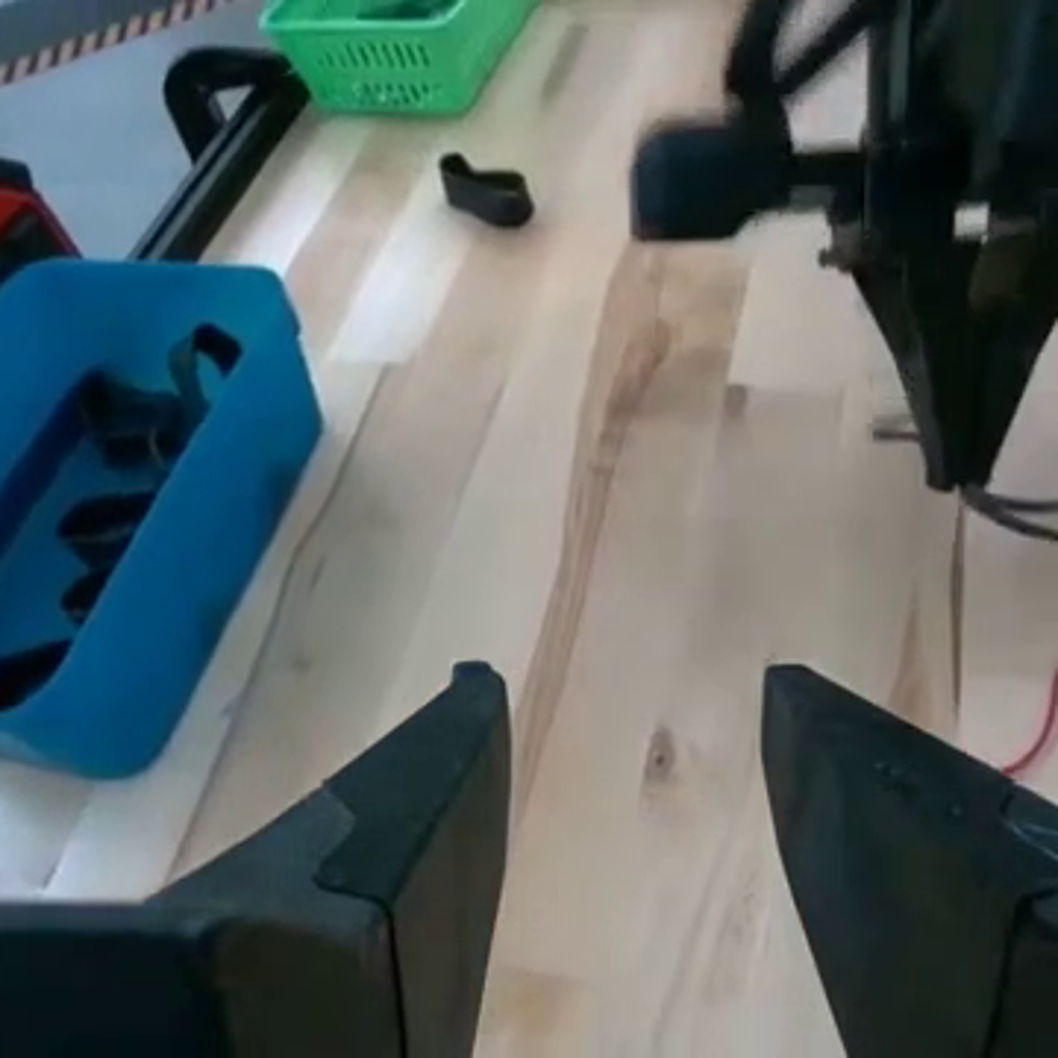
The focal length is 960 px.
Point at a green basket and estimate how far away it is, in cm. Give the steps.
Location: (389, 57)
Edges: (286, 57), (501, 57)
Span in pixels = 501 - 286 = 215 px
Physical span ≈ 11.4 cm
Depth = focal length * physical span / span in pixels = 960 * 11.4 / 215 = 50.9 cm
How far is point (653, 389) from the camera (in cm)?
37.3
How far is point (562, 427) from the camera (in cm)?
36.9
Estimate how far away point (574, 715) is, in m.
0.299
